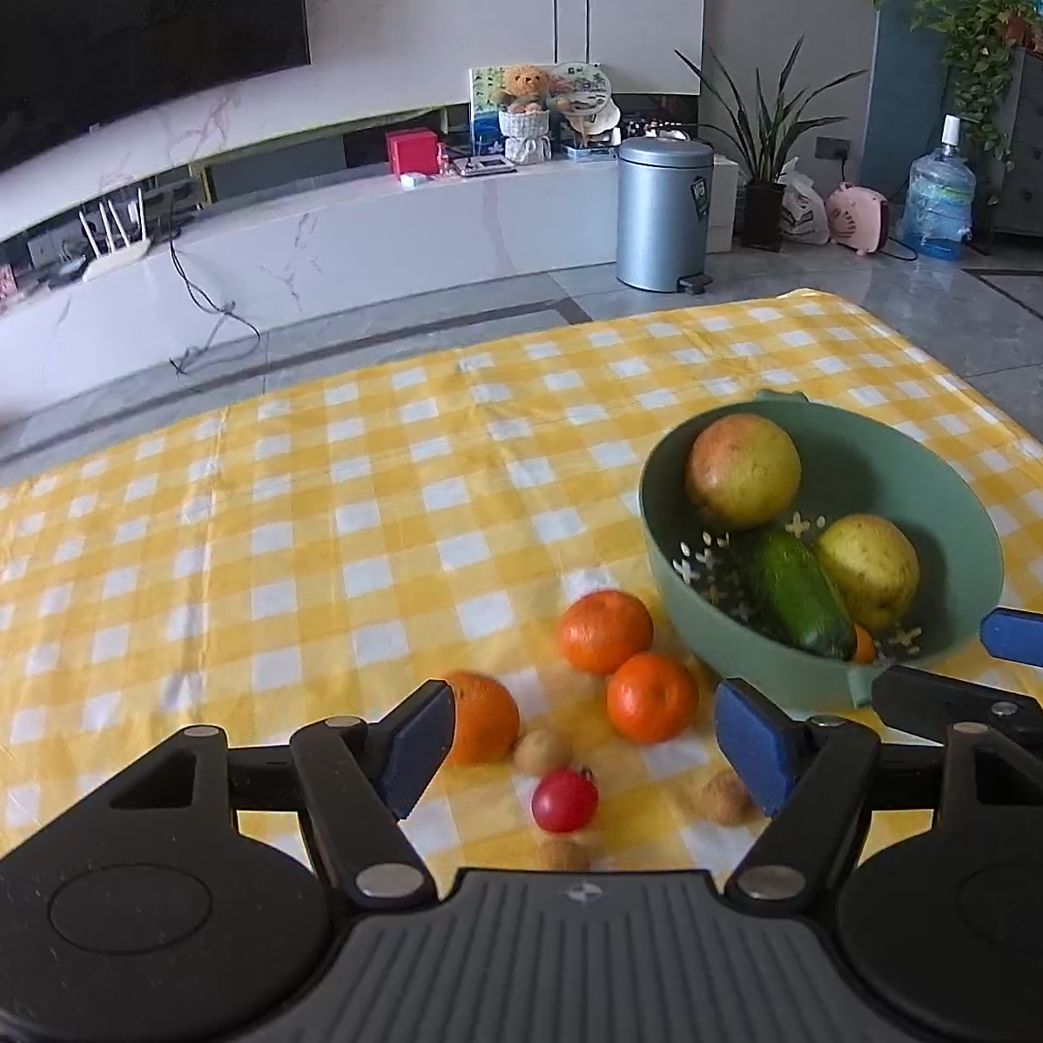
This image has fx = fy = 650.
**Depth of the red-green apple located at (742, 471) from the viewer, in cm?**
33.2 cm

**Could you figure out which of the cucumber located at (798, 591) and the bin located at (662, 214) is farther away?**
The bin

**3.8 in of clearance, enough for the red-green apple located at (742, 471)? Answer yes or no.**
Yes

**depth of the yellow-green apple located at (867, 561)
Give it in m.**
0.318 m

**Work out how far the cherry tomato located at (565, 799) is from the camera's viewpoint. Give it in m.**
0.266 m

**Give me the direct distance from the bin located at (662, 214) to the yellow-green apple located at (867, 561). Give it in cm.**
147.4 cm

